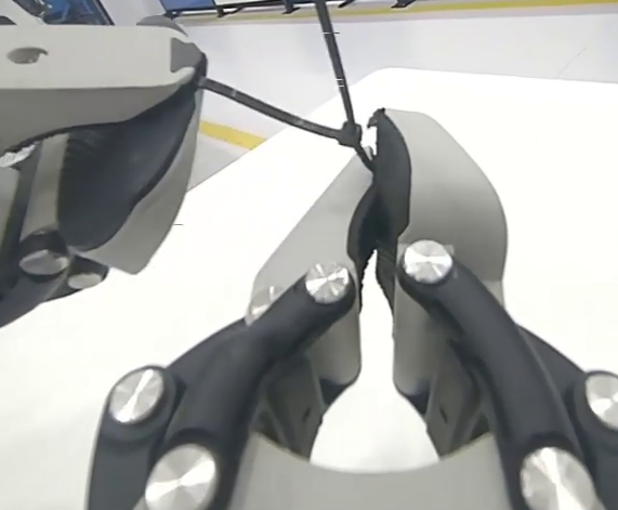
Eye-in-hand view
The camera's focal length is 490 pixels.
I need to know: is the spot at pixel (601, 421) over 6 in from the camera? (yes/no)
No.

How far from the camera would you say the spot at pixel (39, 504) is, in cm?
About 36.1 cm.

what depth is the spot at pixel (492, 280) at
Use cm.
About 9.0 cm.

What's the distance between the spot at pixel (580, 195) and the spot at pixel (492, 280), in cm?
About 29.2 cm.

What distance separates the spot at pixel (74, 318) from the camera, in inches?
About 19.3 in.

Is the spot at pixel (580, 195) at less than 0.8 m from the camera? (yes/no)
Yes.

